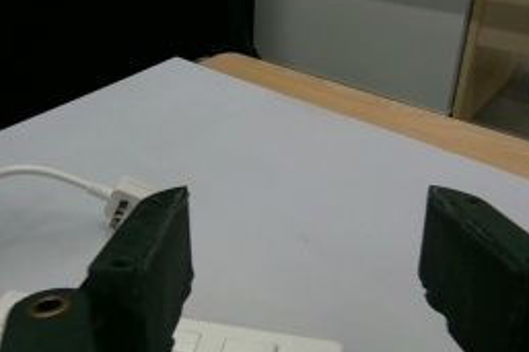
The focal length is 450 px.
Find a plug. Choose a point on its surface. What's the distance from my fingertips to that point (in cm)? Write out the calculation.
Where the fingertips would meet: at (304, 215), depth ≈ 11.2 cm
Plug: at (116, 204), depth ≈ 33.9 cm
Ahead = object depth - fingertip depth = 33.9 - 11.2 = 22.7 cm
Right of the fingertips ≈ -12.4 cm
Down from the fingertips ≈ 0.5 cm
Total distance = √(ahead² + right² + down²) = √(22.7² + (-12.4)² + 0.5²) = 25.9 cm
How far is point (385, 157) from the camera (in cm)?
41.3
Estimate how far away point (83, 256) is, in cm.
33.7
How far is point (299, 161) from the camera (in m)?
0.417
